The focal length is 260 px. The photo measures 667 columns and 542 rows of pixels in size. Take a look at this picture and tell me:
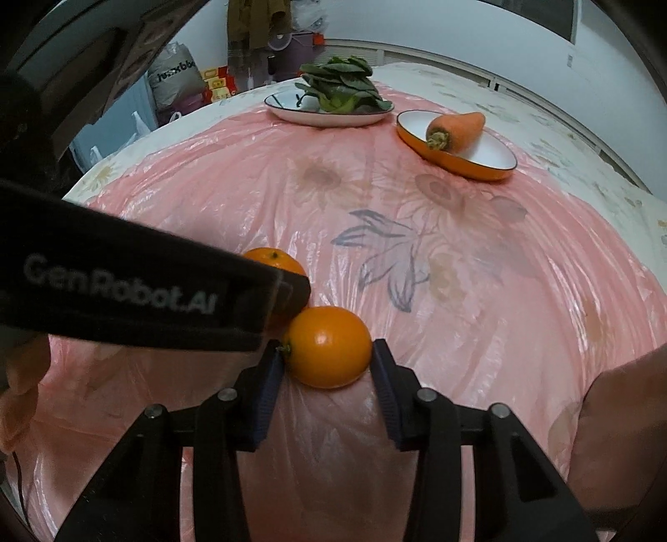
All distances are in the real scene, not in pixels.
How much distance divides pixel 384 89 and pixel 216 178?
401 millimetres

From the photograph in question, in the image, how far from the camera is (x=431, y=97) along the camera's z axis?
41.8cm

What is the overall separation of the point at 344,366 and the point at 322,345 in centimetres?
1.3

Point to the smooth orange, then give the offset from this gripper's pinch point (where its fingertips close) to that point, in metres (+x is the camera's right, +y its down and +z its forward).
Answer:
(327, 346), offset (-0.001, -0.010, -0.029)

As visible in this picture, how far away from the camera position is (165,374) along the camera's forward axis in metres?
0.109

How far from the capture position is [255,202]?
179 mm

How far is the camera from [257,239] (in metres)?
0.159

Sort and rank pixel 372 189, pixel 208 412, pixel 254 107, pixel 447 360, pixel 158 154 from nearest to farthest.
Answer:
1. pixel 208 412
2. pixel 447 360
3. pixel 372 189
4. pixel 158 154
5. pixel 254 107

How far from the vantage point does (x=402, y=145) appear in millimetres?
256

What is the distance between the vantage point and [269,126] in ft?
0.893

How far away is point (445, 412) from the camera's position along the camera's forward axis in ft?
0.212

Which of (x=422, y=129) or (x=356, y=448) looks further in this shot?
(x=422, y=129)

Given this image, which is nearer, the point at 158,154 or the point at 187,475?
the point at 187,475

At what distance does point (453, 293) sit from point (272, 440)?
127mm

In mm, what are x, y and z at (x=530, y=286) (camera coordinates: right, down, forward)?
(150, 5, 146)

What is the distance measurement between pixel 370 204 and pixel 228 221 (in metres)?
0.104

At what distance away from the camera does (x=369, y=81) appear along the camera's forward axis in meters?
0.278

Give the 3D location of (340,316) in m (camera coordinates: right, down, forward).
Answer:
(0.006, 0.016, 0.109)
